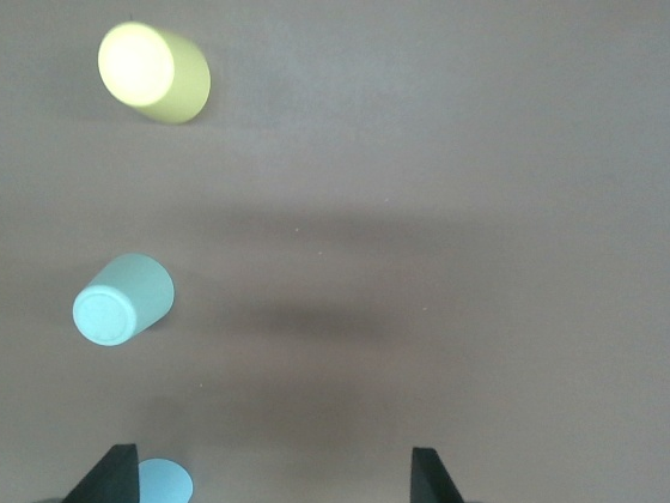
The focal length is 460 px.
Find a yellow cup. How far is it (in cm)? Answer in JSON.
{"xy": [154, 71], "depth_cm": 33.9}
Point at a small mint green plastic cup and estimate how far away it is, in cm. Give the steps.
Location: (131, 294)
Endpoints: (88, 338), (160, 265)
Apparent size = √((160 - 88)² + (338 - 265)²) = 103 px
Physical size ≈ 9.9 cm
Distance = focal length × physical size / apparent size = 460 × 9.9 / 103 = 44.2 cm
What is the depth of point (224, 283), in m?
0.47
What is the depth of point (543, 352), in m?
0.49
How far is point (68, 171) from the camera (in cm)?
44.3
